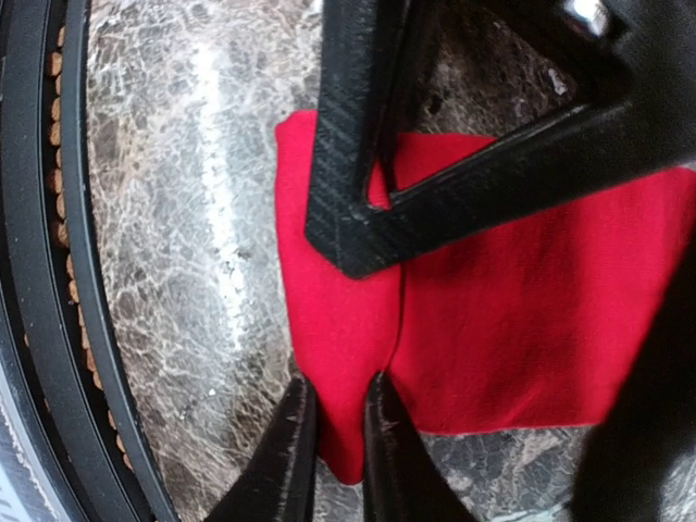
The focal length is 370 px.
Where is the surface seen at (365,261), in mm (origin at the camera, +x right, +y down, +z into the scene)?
(6, 0, 73)

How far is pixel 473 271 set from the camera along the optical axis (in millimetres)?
87

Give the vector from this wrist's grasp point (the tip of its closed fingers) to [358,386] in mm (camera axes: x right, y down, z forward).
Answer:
(4, -2, 1)

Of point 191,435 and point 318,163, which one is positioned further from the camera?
point 191,435

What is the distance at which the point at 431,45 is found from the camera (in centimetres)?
8.5

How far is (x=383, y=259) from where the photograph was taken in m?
0.070

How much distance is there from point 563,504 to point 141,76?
0.205m

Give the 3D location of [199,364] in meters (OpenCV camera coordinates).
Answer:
(-0.038, 0.029, 0.096)

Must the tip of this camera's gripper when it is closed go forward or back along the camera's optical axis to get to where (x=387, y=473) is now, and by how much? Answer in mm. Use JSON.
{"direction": "back", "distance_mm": 32}

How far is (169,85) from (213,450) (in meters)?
0.107

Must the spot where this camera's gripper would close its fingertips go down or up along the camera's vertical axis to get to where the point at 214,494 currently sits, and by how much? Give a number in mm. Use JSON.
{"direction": "down", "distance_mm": 47}

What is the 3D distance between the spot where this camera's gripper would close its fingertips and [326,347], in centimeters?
1.1

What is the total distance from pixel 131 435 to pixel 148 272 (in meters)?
0.056

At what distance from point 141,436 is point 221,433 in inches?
1.13

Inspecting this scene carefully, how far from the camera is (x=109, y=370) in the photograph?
96mm

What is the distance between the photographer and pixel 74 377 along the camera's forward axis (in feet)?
0.317

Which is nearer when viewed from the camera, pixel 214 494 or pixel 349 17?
pixel 349 17

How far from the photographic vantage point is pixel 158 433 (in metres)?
0.099

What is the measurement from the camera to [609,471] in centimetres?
10.3

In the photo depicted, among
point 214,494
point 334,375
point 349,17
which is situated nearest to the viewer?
point 349,17

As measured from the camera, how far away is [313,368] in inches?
3.27

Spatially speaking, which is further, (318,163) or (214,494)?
(214,494)

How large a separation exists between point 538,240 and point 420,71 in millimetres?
53

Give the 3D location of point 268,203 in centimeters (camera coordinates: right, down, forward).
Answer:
(-1.7, -1.4, 9.1)

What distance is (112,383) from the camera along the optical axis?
0.097 m

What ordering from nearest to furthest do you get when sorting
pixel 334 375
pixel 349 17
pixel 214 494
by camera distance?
1. pixel 349 17
2. pixel 334 375
3. pixel 214 494

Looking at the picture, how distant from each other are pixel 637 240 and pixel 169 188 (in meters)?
0.133
